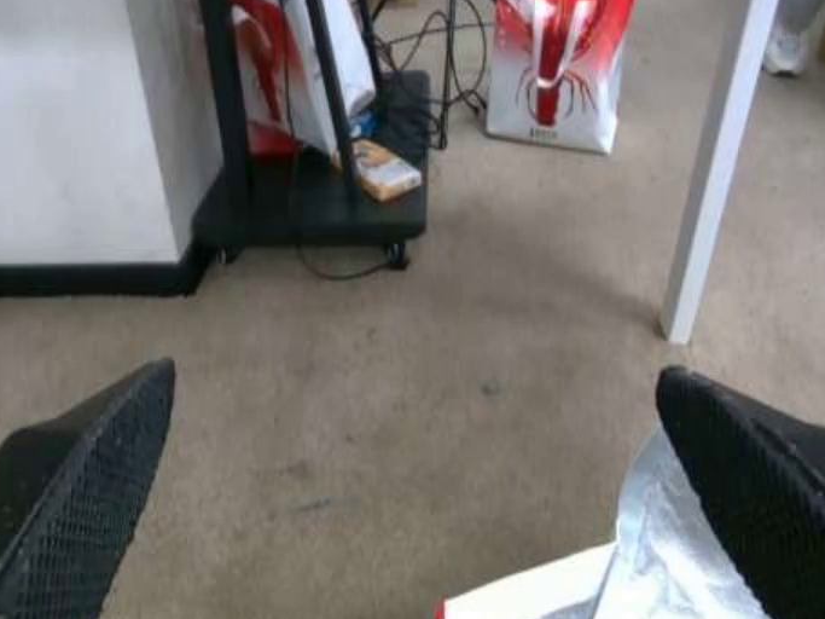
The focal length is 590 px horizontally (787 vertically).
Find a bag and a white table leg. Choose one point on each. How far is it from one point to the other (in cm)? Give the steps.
Bag: pixel (564, 1), depth ≈ 123.1 cm
White table leg: pixel (701, 231), depth ≈ 79.1 cm
Gap in the image plane ≈ 43.3 cm
Depth gap = 123.1 - 79.1 = 44.0 cm
Distance = √(gap in the image plane² + depth gap²) = √(43.3² + 44.0²) = 61.7 cm
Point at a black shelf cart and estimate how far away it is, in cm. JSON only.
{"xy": [262, 203], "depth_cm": 108.2}
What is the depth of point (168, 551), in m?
0.67
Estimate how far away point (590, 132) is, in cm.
131.9
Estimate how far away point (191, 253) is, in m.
1.03
